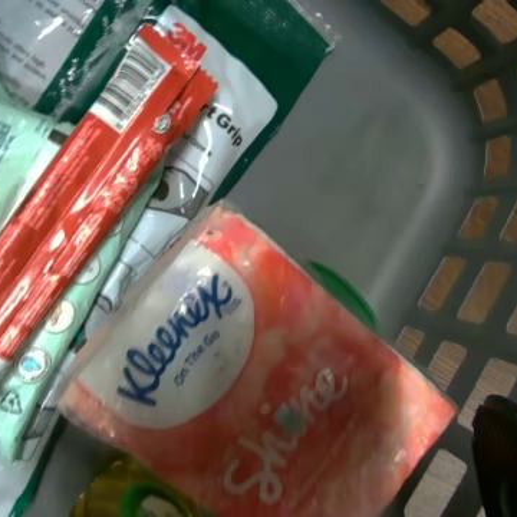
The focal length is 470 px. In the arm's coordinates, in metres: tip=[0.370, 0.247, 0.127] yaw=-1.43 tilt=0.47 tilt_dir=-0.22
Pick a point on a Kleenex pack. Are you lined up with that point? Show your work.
Kleenex pack: pixel (260, 381)
Going straight down, the gripper lands at: (226, 424)
Offset right in the picture ≈ 0.006 m
Offset up in the picture ≈ 0.009 m
Picture right, in the arm's axes = (cos(yaw), sin(yaw)) = (cos(-1.43), sin(-1.43)) = (0.140, -0.990)
Picture up, in the arm's axes = (-sin(yaw), cos(yaw)) = (0.990, 0.140)
Move = offset right × picture right + offset up × picture up = 0.006 × (0.140, -0.990) + 0.009 × (0.990, 0.140) = (0.010, -0.005) m
Goal = tip + move = (0.370, 0.247) + (0.010, -0.005) = (0.380, 0.242) m
Distance to move = √(0.010² + (-0.005)²) = 0.011 m
Lined up (within 0.02 m)? 0.011 < 0.02, so yes
